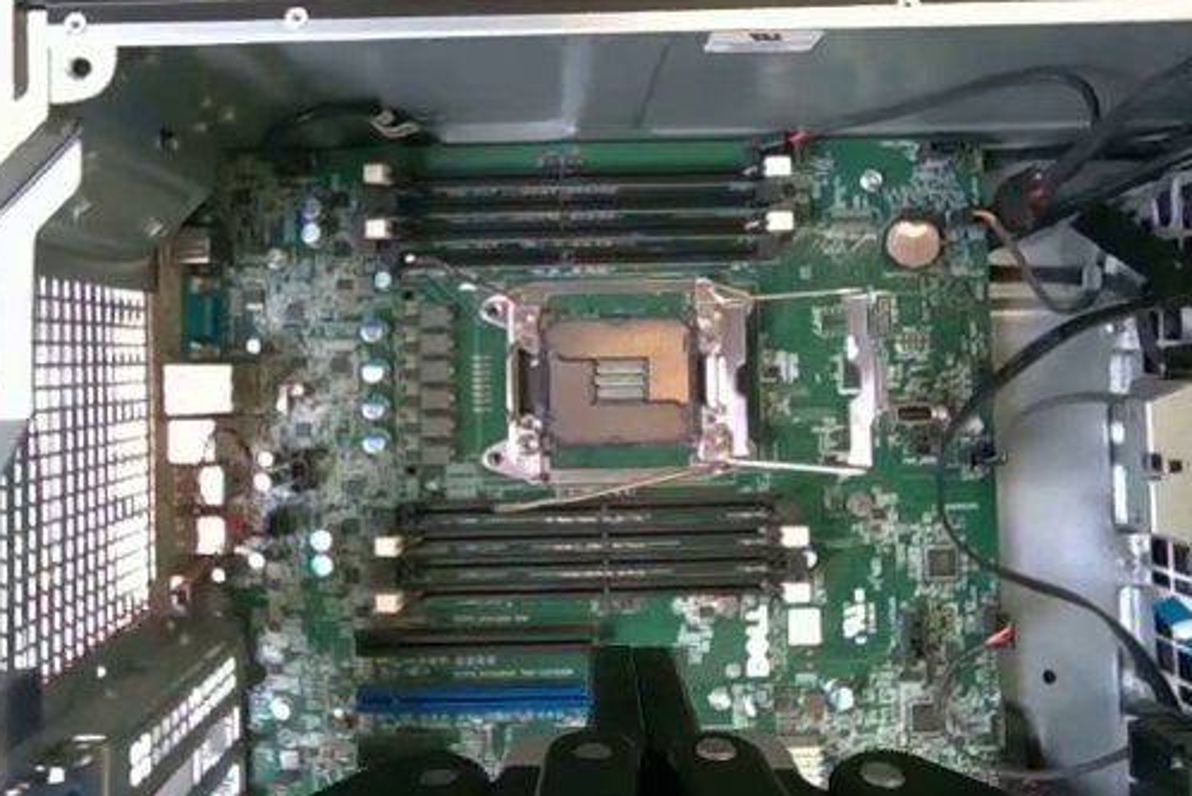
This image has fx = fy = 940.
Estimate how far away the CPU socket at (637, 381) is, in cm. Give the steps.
True span ≈ 8.6 cm
Opposite edges: (507, 381), (736, 381)
Apparent span = 736 − 507 = 229 px
Depth = focal length × true span / apparent span = 940 × 8.6 / 229 = 35.3 cm
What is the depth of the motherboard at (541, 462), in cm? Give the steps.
True span ≈ 28.4 cm
Opposite edges: (176, 483), (939, 440)
Apparent span = √((939 − 176)² + (483 − 440)²) = 764 px
Depth = focal length × true span / apparent span = 940 × 28.4 / 764 = 34.9 cm
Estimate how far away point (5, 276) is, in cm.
22.4
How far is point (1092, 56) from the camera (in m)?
0.257
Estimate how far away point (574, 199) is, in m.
0.360
